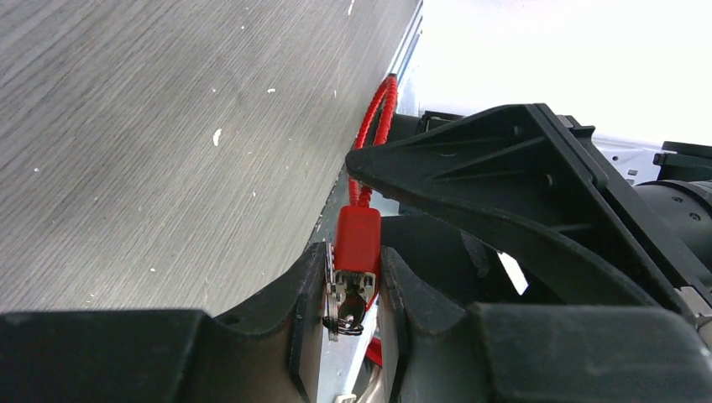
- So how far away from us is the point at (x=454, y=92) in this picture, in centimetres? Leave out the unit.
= 80.7
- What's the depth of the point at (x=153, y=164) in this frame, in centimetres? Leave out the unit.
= 17.8
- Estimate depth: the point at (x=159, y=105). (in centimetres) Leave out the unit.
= 17.4
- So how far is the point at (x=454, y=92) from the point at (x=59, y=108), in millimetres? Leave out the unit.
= 779
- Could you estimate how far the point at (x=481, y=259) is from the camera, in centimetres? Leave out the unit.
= 17.7
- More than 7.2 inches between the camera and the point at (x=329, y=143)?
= Yes
